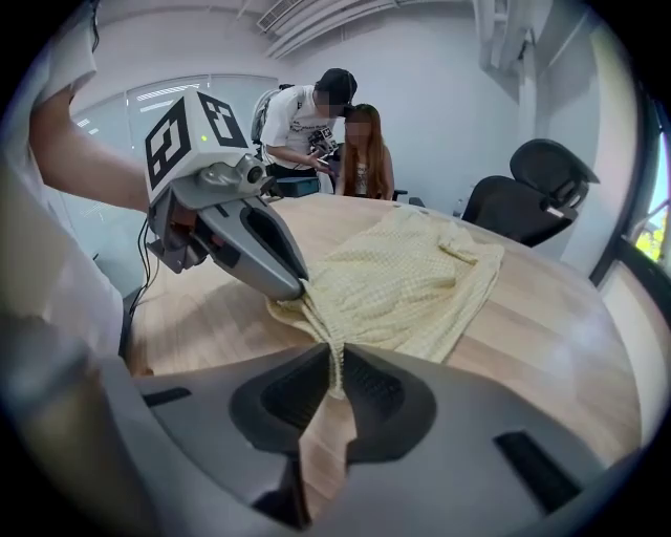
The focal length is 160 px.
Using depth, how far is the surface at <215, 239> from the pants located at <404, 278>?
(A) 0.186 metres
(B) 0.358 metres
A
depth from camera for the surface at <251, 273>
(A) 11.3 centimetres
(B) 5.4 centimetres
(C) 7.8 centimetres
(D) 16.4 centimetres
A
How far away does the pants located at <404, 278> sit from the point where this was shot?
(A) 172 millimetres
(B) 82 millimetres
A
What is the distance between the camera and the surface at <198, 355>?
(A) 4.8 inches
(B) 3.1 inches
A
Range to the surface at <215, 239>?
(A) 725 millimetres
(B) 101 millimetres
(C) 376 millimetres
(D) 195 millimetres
B
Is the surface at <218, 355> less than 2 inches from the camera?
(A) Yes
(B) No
B
